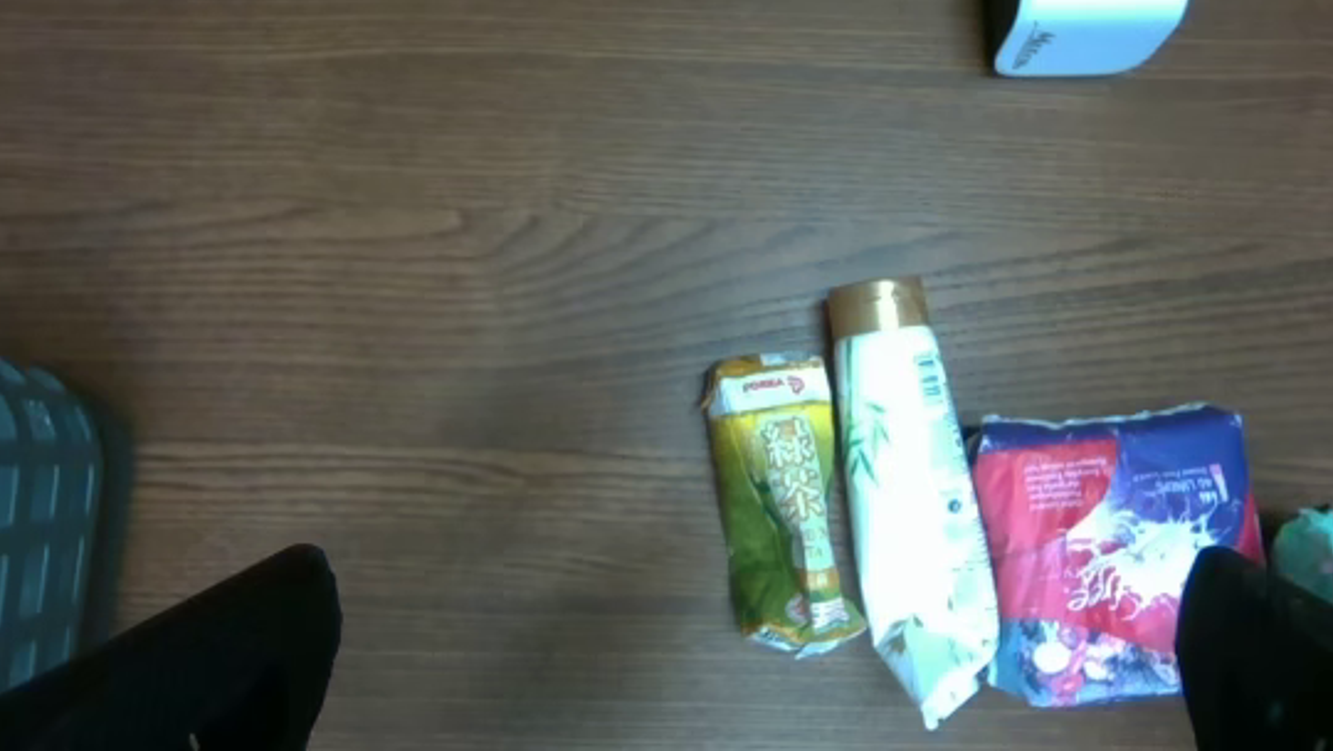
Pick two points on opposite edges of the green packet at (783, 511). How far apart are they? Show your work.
Real size ~ 13.5 cm
Opposite edges: (760, 357), (805, 655)
Apparent size = sqrt((805 - 760)**2 + (655 - 357)**2) = 301 px
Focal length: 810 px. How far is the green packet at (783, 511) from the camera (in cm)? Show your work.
Depth = focal length * real size / apparent size = 810 * 13.5 / 301 = 36.3 cm
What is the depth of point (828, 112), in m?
0.443
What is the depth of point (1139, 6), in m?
0.400
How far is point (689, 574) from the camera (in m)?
0.401
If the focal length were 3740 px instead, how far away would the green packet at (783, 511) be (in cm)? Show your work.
Depth = focal length * real size / apparent size = 3740 * 13.5 / 301 = 167.7 cm
